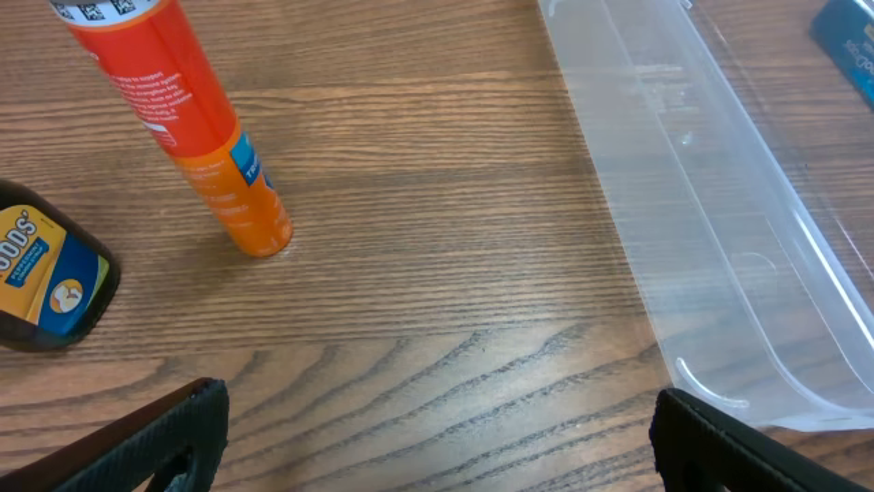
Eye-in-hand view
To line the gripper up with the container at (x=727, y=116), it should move 17.1 cm to the right and 2.7 cm up.
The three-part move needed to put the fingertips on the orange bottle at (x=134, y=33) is 8.2 cm to the left, 7.2 cm up and 6.1 cm forward.
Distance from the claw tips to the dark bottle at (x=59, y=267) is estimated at 17.0 cm.
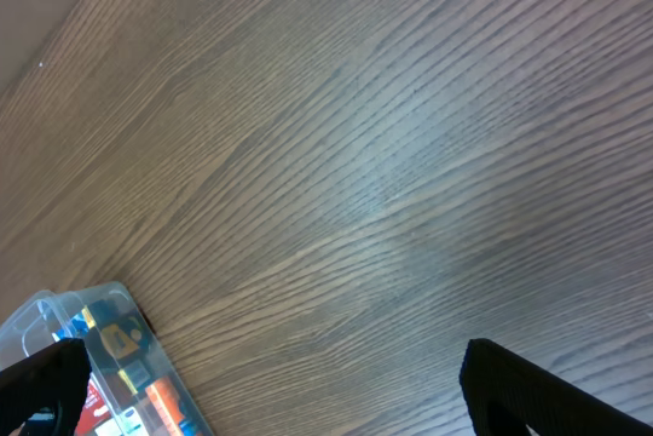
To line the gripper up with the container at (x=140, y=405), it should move 13.1 cm to the left and 26.3 cm down.
